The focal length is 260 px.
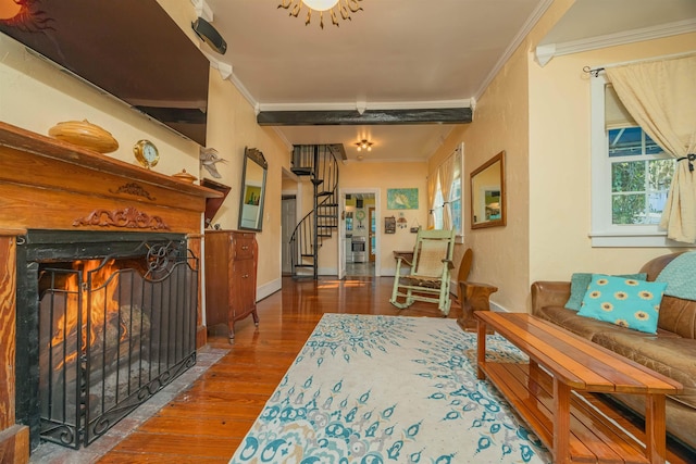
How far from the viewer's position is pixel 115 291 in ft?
4.32

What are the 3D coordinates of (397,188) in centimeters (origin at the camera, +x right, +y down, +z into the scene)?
(115, -101, 605)

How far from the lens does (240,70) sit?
2838 mm

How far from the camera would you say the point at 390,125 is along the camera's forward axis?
4016 mm

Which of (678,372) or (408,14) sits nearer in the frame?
(678,372)

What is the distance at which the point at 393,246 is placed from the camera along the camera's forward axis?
6.05 m

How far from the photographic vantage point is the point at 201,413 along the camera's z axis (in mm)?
1300

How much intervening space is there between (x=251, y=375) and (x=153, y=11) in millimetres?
2201

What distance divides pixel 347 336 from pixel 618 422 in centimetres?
164

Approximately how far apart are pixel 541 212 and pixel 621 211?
58 centimetres

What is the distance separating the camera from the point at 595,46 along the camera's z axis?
2.11 meters

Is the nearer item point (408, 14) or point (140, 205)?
point (140, 205)

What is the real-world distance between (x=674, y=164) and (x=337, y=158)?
4931 mm

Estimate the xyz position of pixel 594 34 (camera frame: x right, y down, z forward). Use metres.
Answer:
(1.92, -1.54, 2.04)

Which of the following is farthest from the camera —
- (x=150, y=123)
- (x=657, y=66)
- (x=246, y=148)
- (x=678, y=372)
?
(x=246, y=148)

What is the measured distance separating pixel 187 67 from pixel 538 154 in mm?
2790

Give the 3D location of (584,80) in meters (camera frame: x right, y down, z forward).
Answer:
(1.96, -1.25, 2.17)

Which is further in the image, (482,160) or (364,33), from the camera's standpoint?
(482,160)

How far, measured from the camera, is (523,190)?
7.64 feet

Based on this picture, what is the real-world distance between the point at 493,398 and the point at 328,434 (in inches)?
35.3

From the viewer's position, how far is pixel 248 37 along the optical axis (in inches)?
93.6

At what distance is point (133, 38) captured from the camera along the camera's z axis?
4.41 ft

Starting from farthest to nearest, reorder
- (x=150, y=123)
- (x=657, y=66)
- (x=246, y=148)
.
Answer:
(x=246, y=148), (x=657, y=66), (x=150, y=123)
